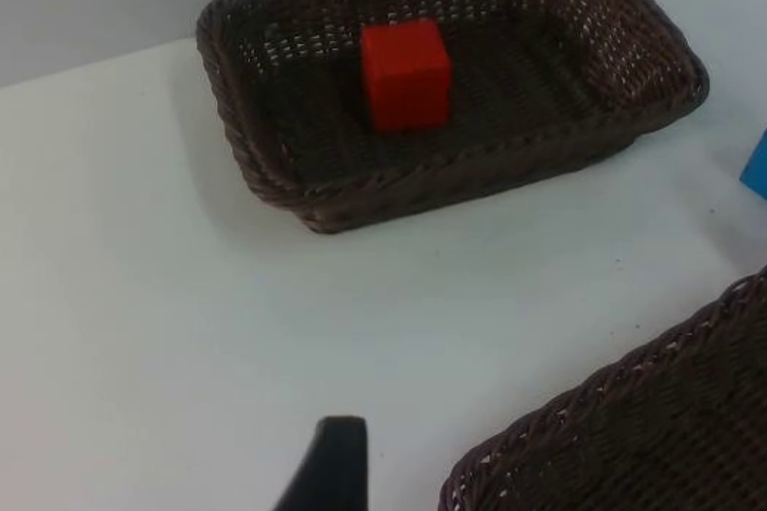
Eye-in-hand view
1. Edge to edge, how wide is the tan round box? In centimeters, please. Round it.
Not in the image
